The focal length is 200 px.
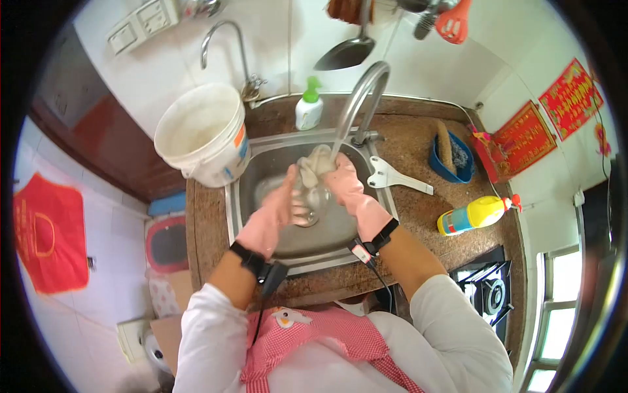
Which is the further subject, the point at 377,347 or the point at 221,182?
the point at 221,182

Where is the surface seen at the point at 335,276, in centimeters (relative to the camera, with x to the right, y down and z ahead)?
(4.1, 17.5, 47.1)

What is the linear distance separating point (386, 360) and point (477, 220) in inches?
15.33

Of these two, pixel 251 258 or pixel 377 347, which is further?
pixel 251 258

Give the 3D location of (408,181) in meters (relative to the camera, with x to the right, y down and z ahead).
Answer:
(0.268, -0.069, 0.554)

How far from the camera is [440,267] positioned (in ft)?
0.948

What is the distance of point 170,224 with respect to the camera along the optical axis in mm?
1180

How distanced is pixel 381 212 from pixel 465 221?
274 millimetres

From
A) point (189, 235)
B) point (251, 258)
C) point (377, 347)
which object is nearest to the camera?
point (377, 347)

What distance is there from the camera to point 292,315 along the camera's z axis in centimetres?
28.2

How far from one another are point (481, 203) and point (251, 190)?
0.665m

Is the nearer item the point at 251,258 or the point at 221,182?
the point at 251,258

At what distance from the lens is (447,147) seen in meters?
0.526

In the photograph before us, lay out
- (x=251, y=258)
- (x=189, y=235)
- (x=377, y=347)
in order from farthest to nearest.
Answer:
(x=189, y=235) > (x=251, y=258) > (x=377, y=347)

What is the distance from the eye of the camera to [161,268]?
1051mm

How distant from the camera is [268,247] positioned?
0.347 meters

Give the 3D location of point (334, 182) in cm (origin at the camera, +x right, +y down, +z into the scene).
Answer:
(2.9, -4.4, 38.1)

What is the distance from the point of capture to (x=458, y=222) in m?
0.430

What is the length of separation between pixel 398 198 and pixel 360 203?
0.808 feet

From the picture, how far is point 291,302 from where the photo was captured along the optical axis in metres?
0.436

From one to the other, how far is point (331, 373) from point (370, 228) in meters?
0.243

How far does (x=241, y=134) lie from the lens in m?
0.409

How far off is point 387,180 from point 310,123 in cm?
27.7
